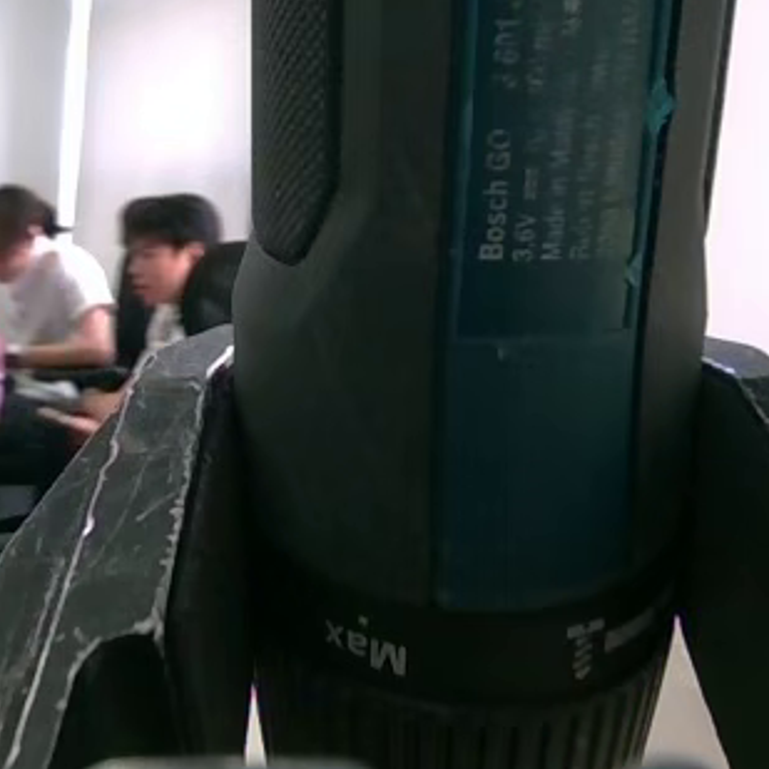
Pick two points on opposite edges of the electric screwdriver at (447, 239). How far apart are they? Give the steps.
Real span ≈ 3.1 cm
Edges: (254, 234), (699, 247)
Span in pixels = √((699 − 254)² + (247 − 234)²) = 445 px
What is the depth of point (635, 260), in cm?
6.6
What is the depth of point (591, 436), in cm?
6.9
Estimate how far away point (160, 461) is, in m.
0.067
